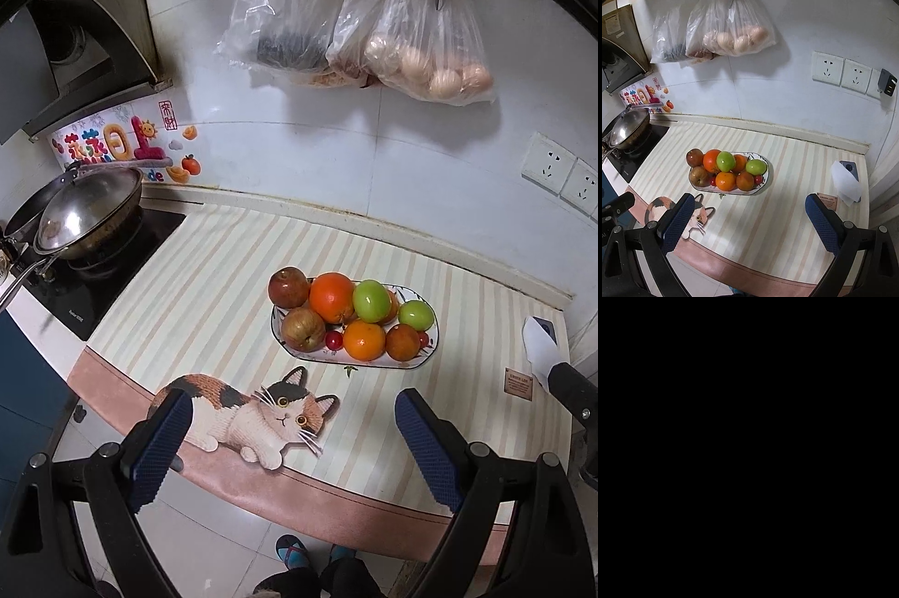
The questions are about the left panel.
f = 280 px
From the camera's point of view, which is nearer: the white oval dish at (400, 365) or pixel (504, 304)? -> The white oval dish at (400, 365).
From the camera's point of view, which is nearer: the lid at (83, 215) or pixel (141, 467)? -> Pixel (141, 467).
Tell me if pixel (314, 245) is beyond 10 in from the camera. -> Yes
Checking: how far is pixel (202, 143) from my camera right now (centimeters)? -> 55.0 cm from the camera.
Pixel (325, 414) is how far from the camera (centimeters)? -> Close to 38.0 cm.
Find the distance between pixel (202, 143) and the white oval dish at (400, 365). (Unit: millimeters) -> Around 608 mm.
